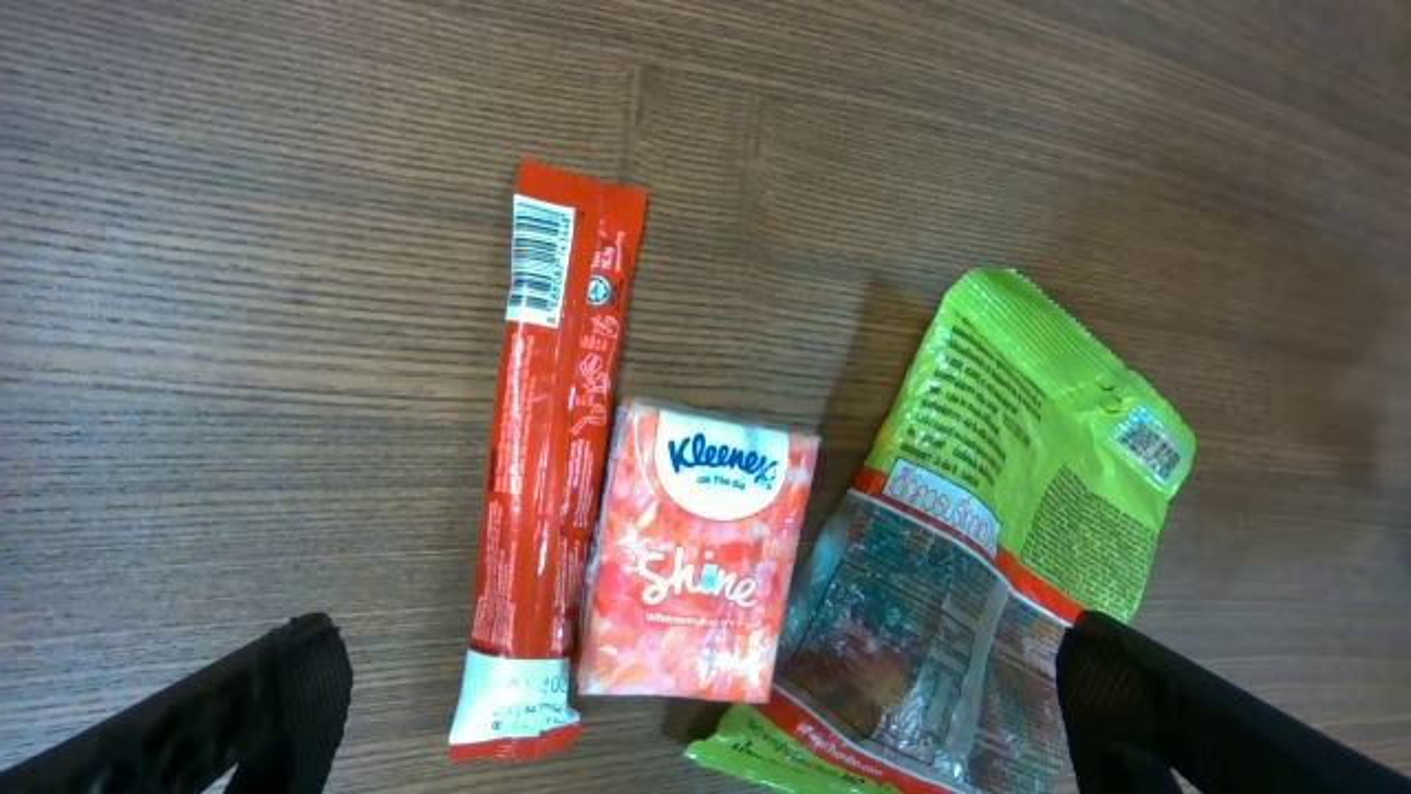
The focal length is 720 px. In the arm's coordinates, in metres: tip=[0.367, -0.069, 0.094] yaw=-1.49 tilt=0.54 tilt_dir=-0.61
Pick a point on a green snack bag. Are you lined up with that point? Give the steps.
Green snack bag: pixel (993, 530)
Spot straight below the gripper: (572, 511)
Error right in the picture ≈ 0.129 m
Error up in the picture ≈ -0.013 m
Picture right, in the arm's axes = (cos(yaw), sin(yaw)) = (cos(-1.49), sin(-1.49)) = (0.081, -0.997)
Picture up, in the arm's axes = (-sin(yaw), cos(yaw)) = (0.997, 0.081)
Move = error right × picture right + error up × picture up = 0.129 × (0.081, -0.997) + (-0.013) × (0.997, 0.081) = (-0.003, -0.130) m
Target = tip + move = (0.367, -0.069) + (-0.003, -0.130) = (0.364, -0.199) m
Length of the move = √((-0.003)² + (-0.130)²) = 0.130 m
Lined up (within 0.02 m)? 0.130 ≥ 0.02, so no
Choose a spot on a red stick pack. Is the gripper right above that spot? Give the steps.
Red stick pack: pixel (580, 217)
Spot straight below the gripper: (572, 511)
Error right in the picture ≈ 0.004 m
Error up in the picture ≈ 0.076 m
Picture right, in the arm's axes = (cos(yaw), sin(yaw)) = (cos(-1.49), sin(-1.49)) = (0.081, -0.997)
Picture up, in the arm's axes = (-sin(yaw), cos(yaw)) = (0.997, 0.081)
Move = error right × picture right + error up × picture up = 0.004 × (0.081, -0.997) + 0.076 × (0.997, 0.081) = (0.076, 0.002) m
Target = tip + move = (0.367, -0.069) + (0.076, 0.002) = (0.443, -0.067) m
Length of the move = √(0.076² + 0.002²) = 0.076 m
Lined up (within 0.02 m)? 0.076 ≥ 0.02, so no
